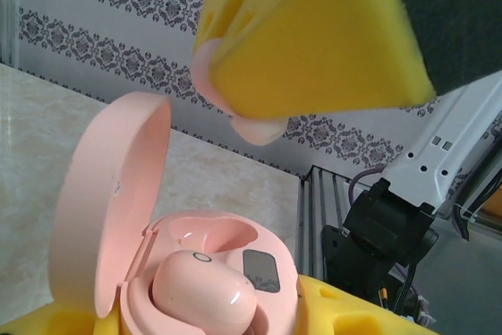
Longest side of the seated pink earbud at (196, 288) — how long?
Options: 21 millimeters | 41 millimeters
21 millimeters
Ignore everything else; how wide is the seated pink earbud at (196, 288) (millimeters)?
13 millimeters
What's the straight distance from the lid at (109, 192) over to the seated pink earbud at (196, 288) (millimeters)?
27 millimeters
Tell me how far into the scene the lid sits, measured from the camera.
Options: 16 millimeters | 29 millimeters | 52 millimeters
52 millimeters
